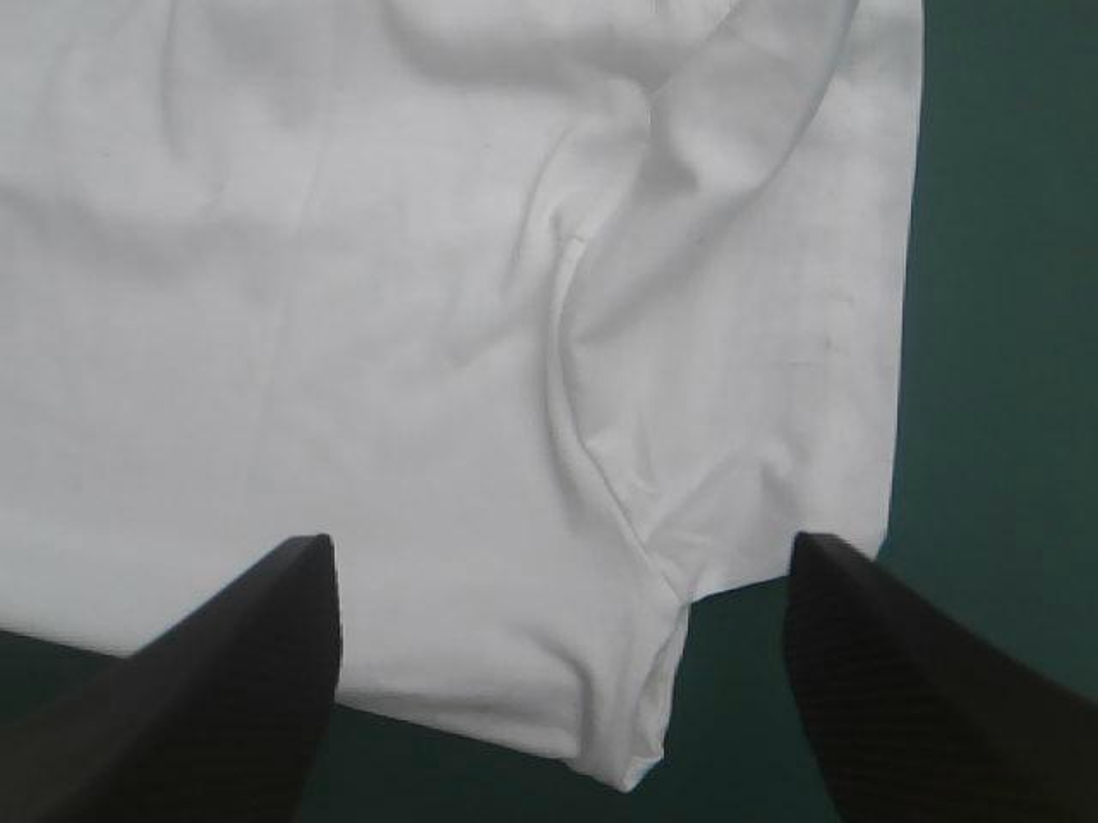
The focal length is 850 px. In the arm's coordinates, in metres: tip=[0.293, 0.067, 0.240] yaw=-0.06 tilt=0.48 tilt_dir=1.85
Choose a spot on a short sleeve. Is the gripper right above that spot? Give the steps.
Short sleeve: at (755, 343)
Going straight down, the gripper lands at: (630, 512)
Offset right in the picture ≈ 0.040 m
Offset up in the picture ≈ 0.055 m
Picture right, in the arm's axes = (cos(yaw), sin(yaw)) = (cos(-0.06), sin(-0.06)) = (0.998, -0.060)
Picture up, in the arm's axes = (-sin(yaw), cos(yaw)) = (0.060, 0.998)
Move = offset right · picture right + offset up · picture up = 0.040 · (0.998, -0.060) + 0.055 · (0.060, 0.998) = (0.043, 0.052) m
Target = tip + move = (0.293, 0.067) + (0.043, 0.052) = (0.336, 0.119) m
Distance to move = √(0.043² + 0.052²) = 0.067 m
Lined up (within 0.02 m)? 0.067 ≥ 0.02, so no
